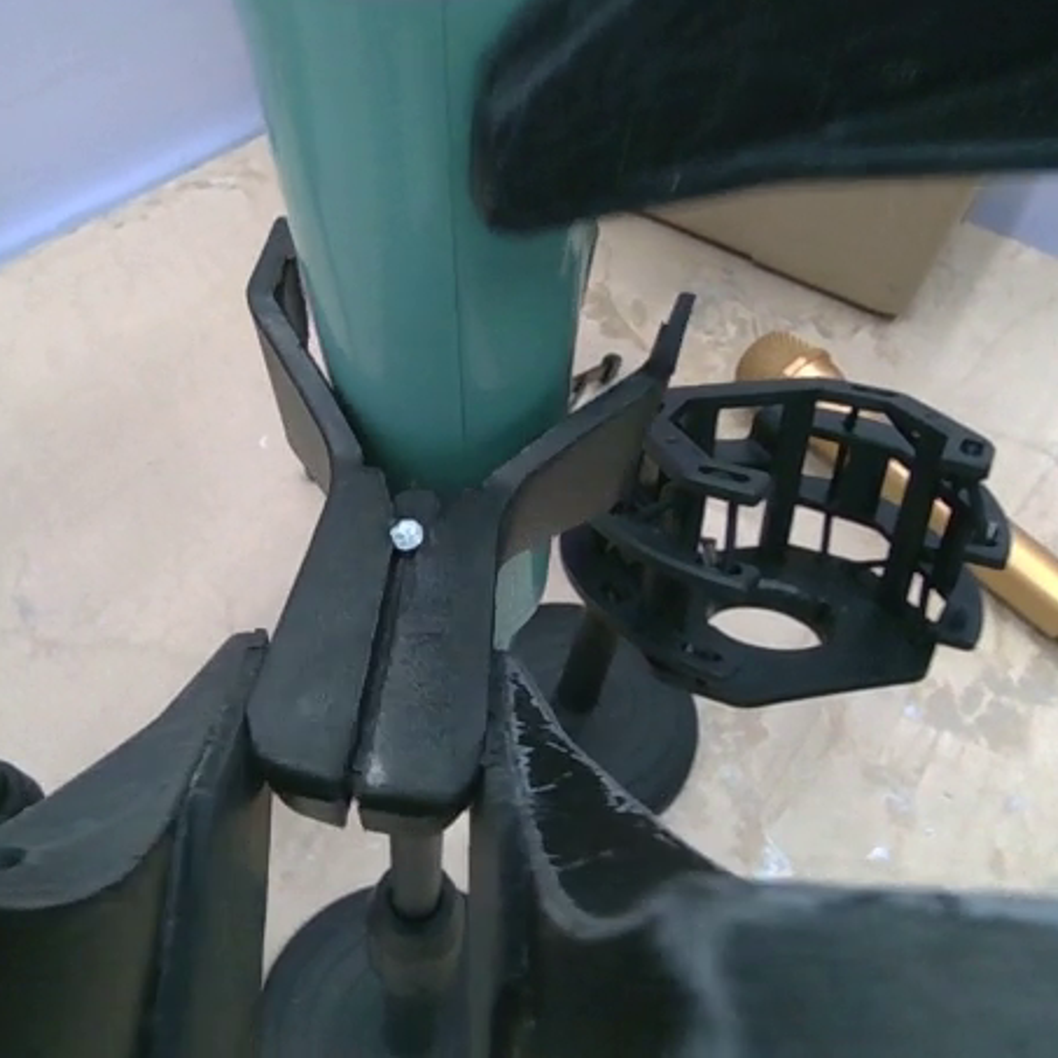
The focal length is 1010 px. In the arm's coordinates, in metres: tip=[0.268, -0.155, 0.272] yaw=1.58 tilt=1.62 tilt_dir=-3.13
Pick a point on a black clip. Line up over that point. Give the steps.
Black clip: pixel (374, 615)
Spot straight below the gripper: (379, 670)
Offset right in the image ≈ -0.001 m
Offset up in the image ≈ -0.009 m (measured in the arm's xy plane; from this camera angle, the point appears above the landing spot)
Image right, in the arm's axes = (cos(yaw), sin(yaw)) = (cos(1.58), sin(1.58)) = (-0.009, 1.000)
Image up, in the arm's axes = (-sin(yaw), cos(yaw)) = (-1.000, -0.009)
Move = offset right * image right + offset up * image up = -0.001 * (-0.009, 1.000) + (-0.009) * (-1.000, -0.009) = (0.009, -0.001) m
Target = tip + move = (0.268, -0.155) + (0.009, -0.001) = (0.277, -0.156) m
Distance to move = sqrt(0.009^2 + (-0.001)^2) = 0.009 m
Lined up before the move (within 0.02 m)? 0.009 < 0.02, so yes
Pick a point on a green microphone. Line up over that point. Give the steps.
Green microphone: pixel (421, 218)
Spot straight below the gripper: (379, 670)
Offset right in the image ≈ 0.004 m
Offset up in the image ≈ 0.001 m
Image right, in the arm's axes = (cos(yaw), sin(yaw)) = (cos(1.58), sin(1.58)) = (-0.009, 1.000)
Image up, in the arm's axes = (-sin(yaw), cos(yaw)) = (-1.000, -0.009)
Move = offset right * image right + offset up * image up = 0.004 * (-0.009, 1.000) + 0.001 * (-1.000, -0.009) = (-0.001, 0.004) m
Target = tip + move = (0.268, -0.155) + (-0.001, 0.004) = (0.267, -0.151) m
Distance to move = sqrt((-0.001)^2 + 0.004^2) = 0.004 m
Lined up before the move (within 0.02 m)? 0.004 < 0.02, so yes
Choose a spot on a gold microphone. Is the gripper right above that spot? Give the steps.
Gold microphone: pixel (1052, 596)
Spot straight below the gripper: (379, 670)
Offset right in the image ≈ 0.312 m
Offset up in the image ≈ 0.214 m
Image right, in the arm's axes = (cos(yaw), sin(yaw)) = (cos(1.58), sin(1.58)) = (-0.009, 1.000)
Image up, in the arm's axes = (-sin(yaw), cos(yaw)) = (-1.000, -0.009)
Move = offset right * image right + offset up * image up = 0.312 * (-0.009, 1.000) + 0.214 * (-1.000, -0.009) = (-0.217, 0.310) m
Target = tip + move = (0.268, -0.155) + (-0.217, 0.310) = (0.051, 0.155) m
Distance to move = sqrt((-0.217)^2 + 0.310^2) = 0.378 m
Lined up (within 0.02 m)? 0.378 >= 0.02, so no
